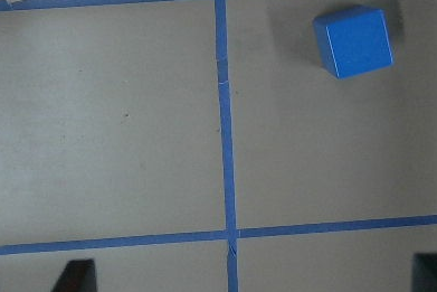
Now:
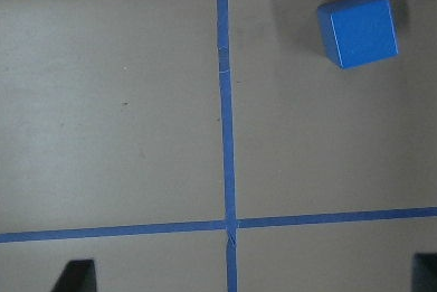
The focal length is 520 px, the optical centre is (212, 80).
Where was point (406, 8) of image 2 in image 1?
[400, 19]
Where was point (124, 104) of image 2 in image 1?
[125, 116]
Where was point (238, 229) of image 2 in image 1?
[239, 239]
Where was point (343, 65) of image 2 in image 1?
[340, 75]
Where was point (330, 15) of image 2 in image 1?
[326, 26]
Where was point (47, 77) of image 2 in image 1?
[49, 90]
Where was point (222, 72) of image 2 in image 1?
[221, 83]
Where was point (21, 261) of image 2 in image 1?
[23, 273]
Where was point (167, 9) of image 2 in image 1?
[166, 22]
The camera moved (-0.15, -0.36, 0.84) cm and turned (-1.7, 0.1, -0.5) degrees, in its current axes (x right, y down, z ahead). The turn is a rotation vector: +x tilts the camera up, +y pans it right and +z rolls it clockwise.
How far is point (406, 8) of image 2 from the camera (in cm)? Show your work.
Same point in image 1: (400, 19)
Lens distortion: small
With the camera's turn undone = (400, 19) rotated by (1.7, -0.1, 0.5) degrees = (400, 5)
Shift in x = 400 - 406 = -6 px, too small to triangulate
Depth by eye ≈ 47.1 cm
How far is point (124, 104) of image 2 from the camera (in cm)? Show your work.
Same point in image 1: (125, 116)
Lens distortion: small
With the camera's turn undone = (125, 116) rotated by (1.7, -0.1, 0.5) degrees = (124, 100)
Shift in y = 100 - 104 = -4 px, too small to triangulate
Depth by eye ≈ 48.4 cm
